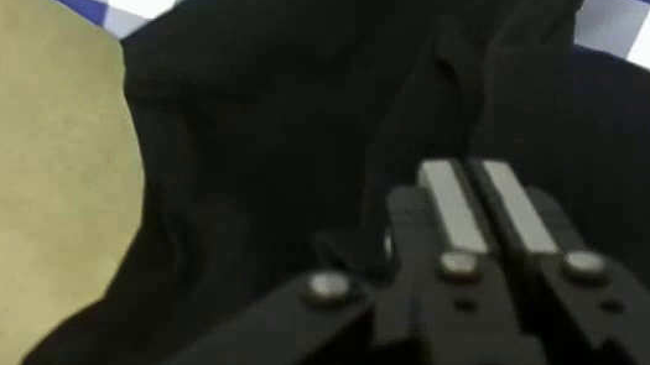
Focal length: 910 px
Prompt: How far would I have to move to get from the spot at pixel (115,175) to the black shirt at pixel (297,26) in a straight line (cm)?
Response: 112.6 cm

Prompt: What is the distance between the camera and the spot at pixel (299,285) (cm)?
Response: 12.3 cm

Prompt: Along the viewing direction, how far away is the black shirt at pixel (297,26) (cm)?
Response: 62.7 cm

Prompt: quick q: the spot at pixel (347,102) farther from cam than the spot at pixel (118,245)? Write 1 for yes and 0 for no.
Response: 0

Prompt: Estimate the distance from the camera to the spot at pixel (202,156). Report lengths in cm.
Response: 62.8 cm

